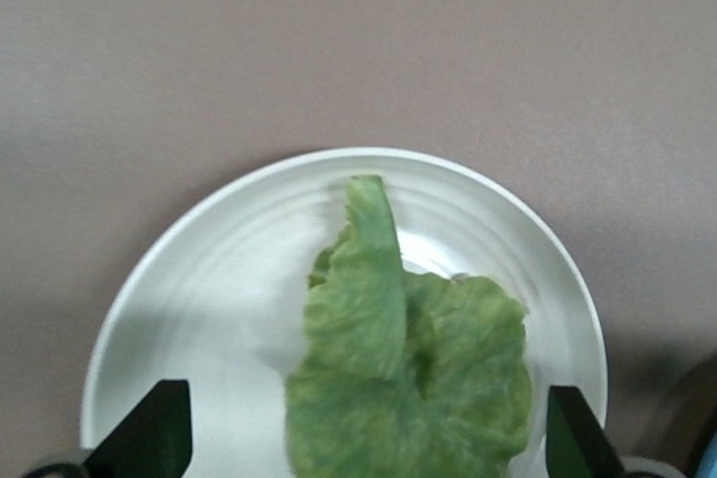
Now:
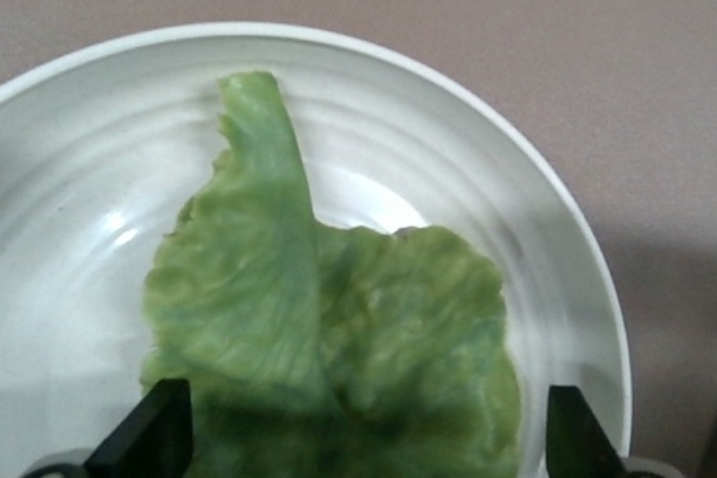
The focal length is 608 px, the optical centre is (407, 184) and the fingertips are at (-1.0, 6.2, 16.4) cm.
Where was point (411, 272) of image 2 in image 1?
[463, 306]
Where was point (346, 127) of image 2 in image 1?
[424, 206]
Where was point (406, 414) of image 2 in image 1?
[455, 400]
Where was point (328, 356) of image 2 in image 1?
[407, 360]
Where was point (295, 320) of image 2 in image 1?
[390, 338]
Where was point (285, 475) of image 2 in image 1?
[376, 435]
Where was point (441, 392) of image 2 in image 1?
[478, 387]
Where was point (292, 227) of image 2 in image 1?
[390, 278]
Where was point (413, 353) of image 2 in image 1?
[461, 360]
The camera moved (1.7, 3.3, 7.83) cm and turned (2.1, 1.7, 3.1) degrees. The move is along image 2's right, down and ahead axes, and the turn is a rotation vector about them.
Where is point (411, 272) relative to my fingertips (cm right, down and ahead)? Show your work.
In image 1: (463, 306)
Lens distortion: small
Without the rotation = (463, 306) rotated by (-2.1, -1.7, -3.1) degrees = (452, 326)
Shift in y = 326 - 272 = 54 px
Pixels from centre = 326 - 184 = 142 px
Depth = (focal length * move down - pixels from centre * move ahead) / shift = (608 * 3.3 - 142 * 7.83) / 54 = (2006.4 - 1111.86) / 54 = 894.54 / 54 = 16.6 cm
Right of the camera = (x - centre x) * depth / focal length = (411 - 407) * 16.6 / 608 = 0.1 cm
Down from the camera = (y - centre y) * depth / focal length = (272 - 184) * 16.6 / 608 = 2.4 cm
Offset = (right, down, depth) - fingertips = (0.1, 2.4, 16.6) - (-1.0, 6.2, 16.4) = (1.1, -3.8, 0.2) cm
Would closing now pinch that exact spot? no
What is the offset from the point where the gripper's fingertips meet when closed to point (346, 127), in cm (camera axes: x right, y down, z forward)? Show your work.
In image 1: (424, 206)
Lens distortion: small
Without the rotation = (424, 206) rotated by (-2.1, -1.7, -3.1) degrees = (408, 228)
Shift in y = 228 - 127 = 101 px
Pixels from centre = 228 - 184 = 44 px
Depth = (focal length * move down - pixels from centre * move ahead) / shift = (608 * 3.3 - 44 * 7.83) / 101 = (2006.4 - 344.52) / 101 = 1661.88 / 101 = 16.5 cm
Right of the camera = (x - centre x) * depth / focal length = (346 - 407) * 16.5 / 608 = -1.7 cm
Down from the camera = (y - centre y) * depth / focal length = (127 - 184) * 16.5 / 608 = -1.5 cm
Offset = (right, down, depth) - fingertips = (-1.7, -1.5, 16.5) - (-1.0, 6.2, 16.4) = (-0.7, -7.7, 0.1) cm
Would closing now pinch that exact spot? no
